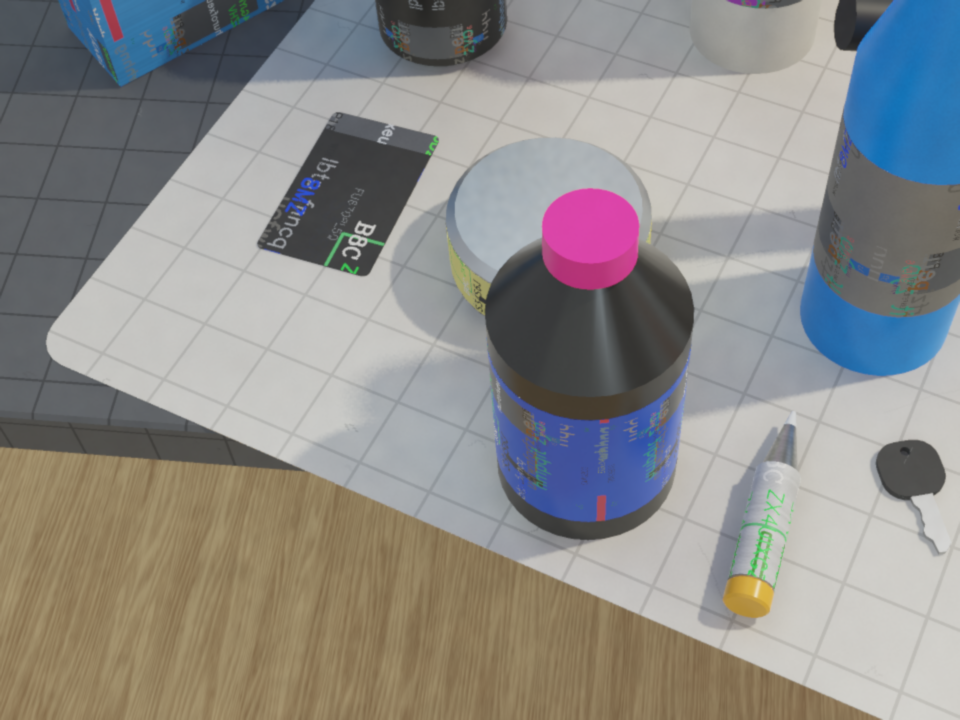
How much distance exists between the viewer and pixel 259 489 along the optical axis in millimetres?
1277

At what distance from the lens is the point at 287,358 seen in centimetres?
59.1

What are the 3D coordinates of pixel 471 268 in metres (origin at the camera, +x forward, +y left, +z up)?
(0.573, 0.003, 0.037)

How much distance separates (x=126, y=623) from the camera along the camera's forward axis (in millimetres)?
1210

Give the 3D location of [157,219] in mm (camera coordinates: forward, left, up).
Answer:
(638, 144, 63)

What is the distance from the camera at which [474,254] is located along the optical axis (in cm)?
57.2

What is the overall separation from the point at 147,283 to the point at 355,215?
0.10 meters

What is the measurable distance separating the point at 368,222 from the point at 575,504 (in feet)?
0.60

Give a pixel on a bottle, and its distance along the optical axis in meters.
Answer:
[588, 369], 0.452 meters

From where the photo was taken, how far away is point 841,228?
1.706 ft

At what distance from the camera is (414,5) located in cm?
64.6

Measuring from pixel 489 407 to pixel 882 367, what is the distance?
6.18 inches

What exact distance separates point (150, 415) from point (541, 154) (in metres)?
0.20

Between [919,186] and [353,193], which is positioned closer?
[919,186]

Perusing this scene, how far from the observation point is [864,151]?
1.588 feet

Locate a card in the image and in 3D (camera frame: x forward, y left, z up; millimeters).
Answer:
(349,194), at (639, 59, 74)

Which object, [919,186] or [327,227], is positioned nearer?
[919,186]

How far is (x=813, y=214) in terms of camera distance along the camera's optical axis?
2.033 ft

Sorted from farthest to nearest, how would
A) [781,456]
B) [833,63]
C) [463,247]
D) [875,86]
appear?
[833,63] → [463,247] → [781,456] → [875,86]
